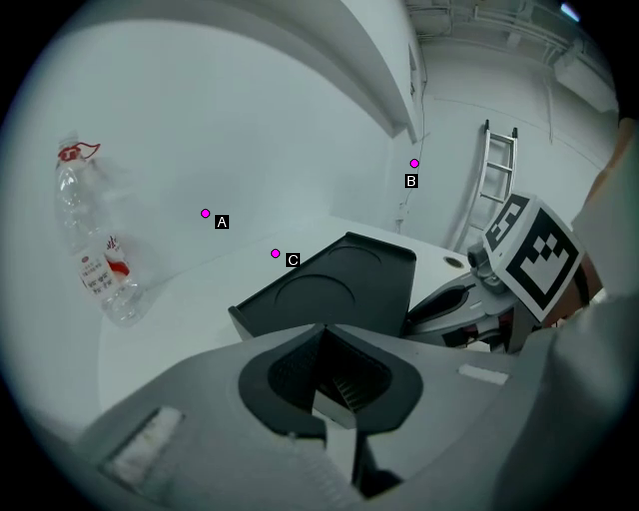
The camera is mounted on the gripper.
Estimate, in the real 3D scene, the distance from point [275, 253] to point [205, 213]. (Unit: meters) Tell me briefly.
About 0.183 metres, straight-line.
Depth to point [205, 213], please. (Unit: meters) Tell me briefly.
Maybe 0.272 metres.
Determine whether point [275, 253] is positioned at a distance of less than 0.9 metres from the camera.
Yes
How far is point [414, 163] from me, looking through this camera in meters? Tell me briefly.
1.348 metres.
